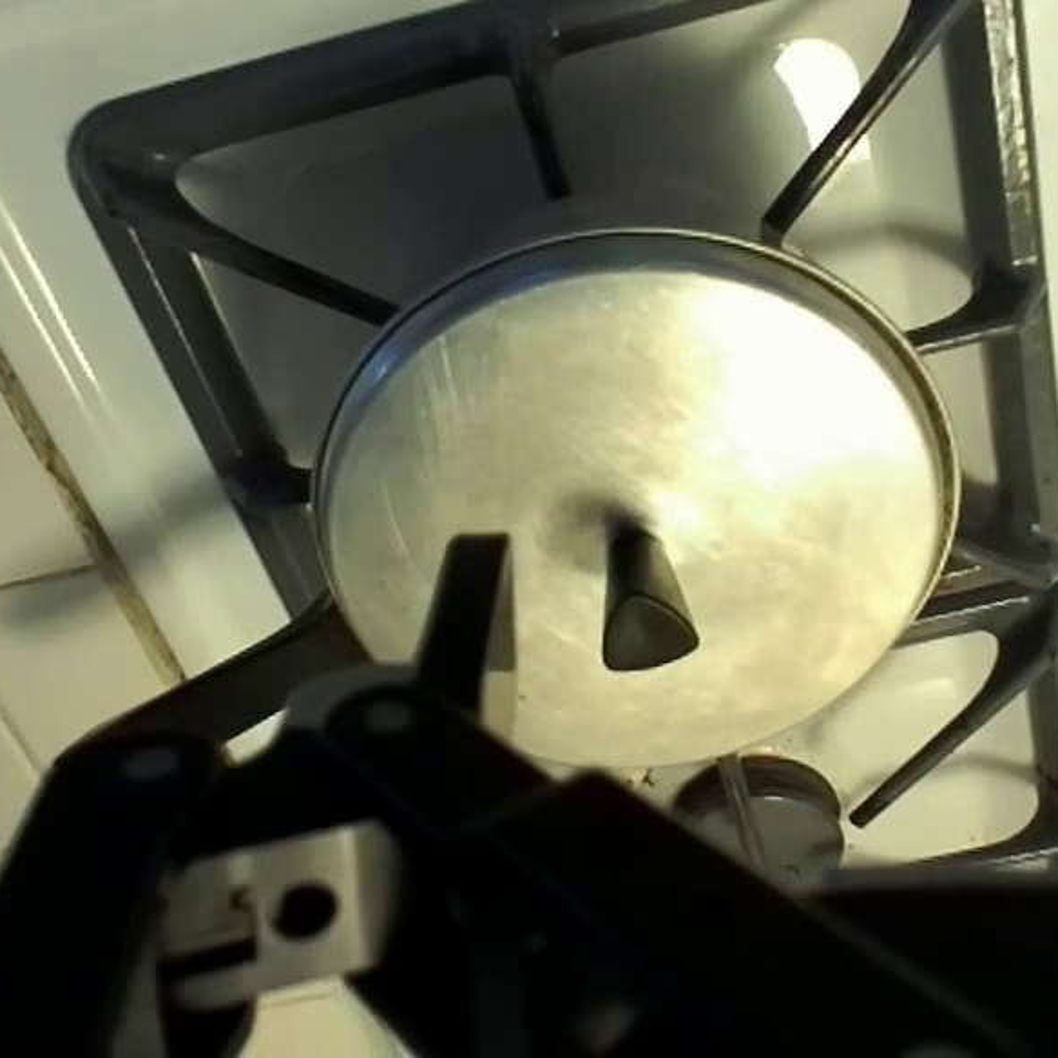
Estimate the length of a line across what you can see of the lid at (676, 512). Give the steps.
True span: about 15.2 cm
Endpoints: (388, 328), (885, 647)
Span in the image = sqrt((885 - 388)^2 + (647 - 328)^2) = 591 px
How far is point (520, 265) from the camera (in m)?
0.296
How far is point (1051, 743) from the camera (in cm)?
51.1
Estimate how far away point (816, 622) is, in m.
0.341
